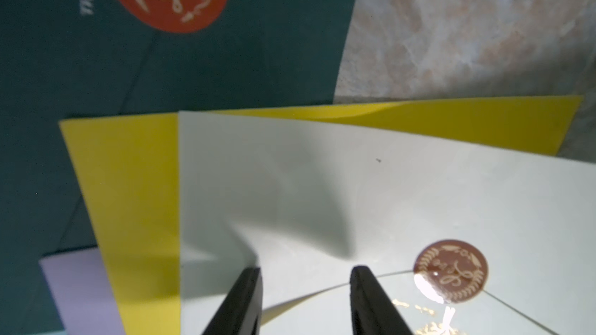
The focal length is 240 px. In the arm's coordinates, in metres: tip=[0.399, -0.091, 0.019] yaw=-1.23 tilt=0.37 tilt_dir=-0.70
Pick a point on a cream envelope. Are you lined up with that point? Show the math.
Cream envelope: at (309, 199)
Where the gripper would land: (297, 253)
Gap right in the picture: about 0.006 m
Gap up in the picture: about 0.023 m
Picture right, in the arm's axes = (cos(yaw), sin(yaw)) = (cos(-1.23), sin(-1.23)) = (0.334, -0.942)
Picture up, in the arm's axes = (-sin(yaw), cos(yaw)) = (0.942, 0.334)
Move = gap right * picture right + gap up * picture up = 0.006 * (0.334, -0.942) + 0.023 * (0.942, 0.334) = (0.024, 0.002) m
Target = tip + move = (0.399, -0.091) + (0.024, 0.002) = (0.423, -0.089) m
Length of the move = sqrt(0.024^2 + 0.002^2) = 0.024 m
Lined up (within 0.02 m)? 0.024 >= 0.02, so no
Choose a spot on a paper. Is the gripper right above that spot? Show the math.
Paper: at (74, 271)
Where the gripper would land: (297, 253)
Gap right in the picture: about -0.084 m
Gap up in the picture: about 0.005 m (measured parallel to the ground, though from here the point appears below the landing spot)
Picture right, in the arm's axes = (cos(yaw), sin(yaw)) = (cos(-1.23), sin(-1.23)) = (0.334, -0.942)
Picture up, in the arm's axes = (-sin(yaw), cos(yaw)) = (0.942, 0.334)
Move = gap right * picture right + gap up * picture up = -0.084 * (0.334, -0.942) + 0.005 * (0.942, 0.334) = (-0.023, 0.081) m
Target = tip + move = (0.399, -0.091) + (-0.023, 0.081) = (0.376, -0.010) m
Length of the move = sqrt((-0.023)^2 + 0.081^2) = 0.084 m
Lined up (within 0.02 m)? 0.084 >= 0.02, so no
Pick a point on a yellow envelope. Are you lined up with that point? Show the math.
Yellow envelope: at (122, 150)
Where the gripper would land: (297, 253)
Gap right in the picture: about -0.059 m
Gap up in the picture: about 0.050 m
Picture right, in the arm's axes = (cos(yaw), sin(yaw)) = (cos(-1.23), sin(-1.23)) = (0.334, -0.942)
Picture up, in the arm's axes = (-sin(yaw), cos(yaw)) = (0.942, 0.334)
Move = gap right * picture right + gap up * picture up = -0.059 * (0.334, -0.942) + 0.050 * (0.942, 0.334) = (0.027, 0.072) m
Target = tip + move = (0.399, -0.091) + (0.027, 0.072) = (0.426, -0.019) m
Length of the move = sqrt(0.027^2 + 0.072^2) = 0.077 m
Lined up (within 0.02 m)? 0.077 >= 0.02, so no
